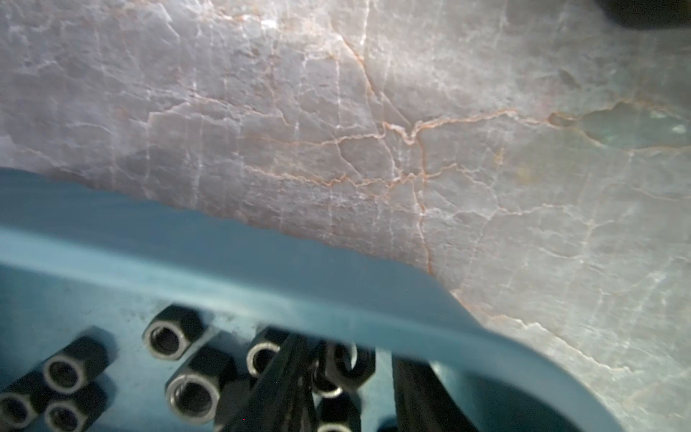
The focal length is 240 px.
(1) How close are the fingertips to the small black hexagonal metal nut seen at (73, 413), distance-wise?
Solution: 123 mm
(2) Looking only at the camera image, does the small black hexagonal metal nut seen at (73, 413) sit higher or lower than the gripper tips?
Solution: lower
